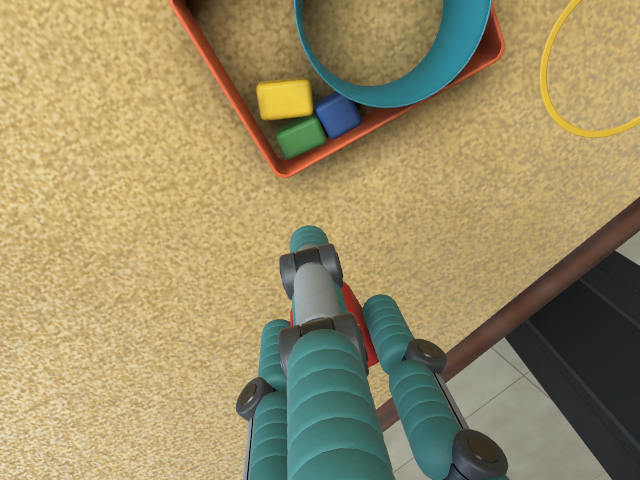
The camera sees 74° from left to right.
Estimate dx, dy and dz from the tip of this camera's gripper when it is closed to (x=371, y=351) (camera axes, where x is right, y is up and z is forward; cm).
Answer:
(1.9, -1.6, 0.1)

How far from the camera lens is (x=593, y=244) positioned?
0.416 metres

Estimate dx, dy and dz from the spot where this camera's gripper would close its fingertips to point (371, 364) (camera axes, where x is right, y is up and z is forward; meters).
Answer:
(0.019, -0.022, 0.004)

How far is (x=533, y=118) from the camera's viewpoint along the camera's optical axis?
1.150 feet

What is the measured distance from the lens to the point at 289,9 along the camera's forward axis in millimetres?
302

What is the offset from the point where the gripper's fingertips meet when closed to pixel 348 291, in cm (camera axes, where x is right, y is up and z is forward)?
(1.0, 0.7, 1.0)

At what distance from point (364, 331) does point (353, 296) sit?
0.019 m

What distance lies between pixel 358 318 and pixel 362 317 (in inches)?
0.40

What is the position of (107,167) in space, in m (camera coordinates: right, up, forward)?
(-0.169, 0.058, 0.338)

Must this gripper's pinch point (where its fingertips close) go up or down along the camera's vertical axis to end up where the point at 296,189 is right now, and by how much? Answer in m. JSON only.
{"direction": "up", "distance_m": 0.072}

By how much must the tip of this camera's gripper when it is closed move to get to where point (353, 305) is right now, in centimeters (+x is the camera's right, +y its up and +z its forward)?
(1.1, 0.3, 0.1)

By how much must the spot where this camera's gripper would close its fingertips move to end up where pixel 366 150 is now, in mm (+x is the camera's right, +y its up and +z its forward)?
(36, 103, 177)

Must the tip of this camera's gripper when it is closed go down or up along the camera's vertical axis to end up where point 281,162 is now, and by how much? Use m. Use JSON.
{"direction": "up", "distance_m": 0.091}

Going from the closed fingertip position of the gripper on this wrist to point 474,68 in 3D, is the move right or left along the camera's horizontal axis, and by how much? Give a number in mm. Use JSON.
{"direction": "right", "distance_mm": 104}

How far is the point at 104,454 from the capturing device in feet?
1.540

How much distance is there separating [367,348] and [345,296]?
23 mm

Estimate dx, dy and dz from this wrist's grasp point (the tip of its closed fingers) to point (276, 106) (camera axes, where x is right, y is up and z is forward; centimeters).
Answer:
(-3.4, 12.6, 13.5)

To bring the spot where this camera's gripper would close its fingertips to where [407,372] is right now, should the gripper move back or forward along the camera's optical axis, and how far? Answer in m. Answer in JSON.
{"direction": "back", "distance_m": 0.032}

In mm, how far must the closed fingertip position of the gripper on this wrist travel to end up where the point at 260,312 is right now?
245

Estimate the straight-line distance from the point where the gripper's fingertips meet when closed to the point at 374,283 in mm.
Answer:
237
